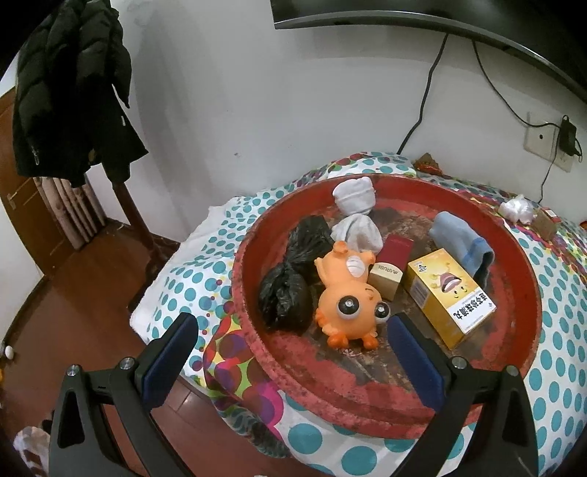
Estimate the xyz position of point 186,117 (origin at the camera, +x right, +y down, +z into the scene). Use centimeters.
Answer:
(-34.4, -43.0, 58.6)

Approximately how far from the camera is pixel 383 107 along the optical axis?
1.211ft

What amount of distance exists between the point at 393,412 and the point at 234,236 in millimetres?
502

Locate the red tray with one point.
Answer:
(513, 257)

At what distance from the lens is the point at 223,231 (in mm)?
570

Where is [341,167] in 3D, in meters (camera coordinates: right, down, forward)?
(0.090, -0.151, 0.392)

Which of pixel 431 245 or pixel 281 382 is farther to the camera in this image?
pixel 431 245

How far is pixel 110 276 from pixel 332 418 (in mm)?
1749

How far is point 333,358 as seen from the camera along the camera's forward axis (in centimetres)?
16.2

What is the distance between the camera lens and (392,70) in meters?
0.306

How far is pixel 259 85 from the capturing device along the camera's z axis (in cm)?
44.2

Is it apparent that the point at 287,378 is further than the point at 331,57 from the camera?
No

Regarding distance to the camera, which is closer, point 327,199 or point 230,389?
point 230,389

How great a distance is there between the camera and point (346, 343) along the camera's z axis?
145 millimetres

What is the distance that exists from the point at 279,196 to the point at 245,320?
48.4cm

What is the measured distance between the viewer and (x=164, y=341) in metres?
0.075

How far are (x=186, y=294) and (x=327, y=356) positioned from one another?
29.6cm

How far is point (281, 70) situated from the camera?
39.6 cm

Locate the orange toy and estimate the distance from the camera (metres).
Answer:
(348, 297), 0.149 metres
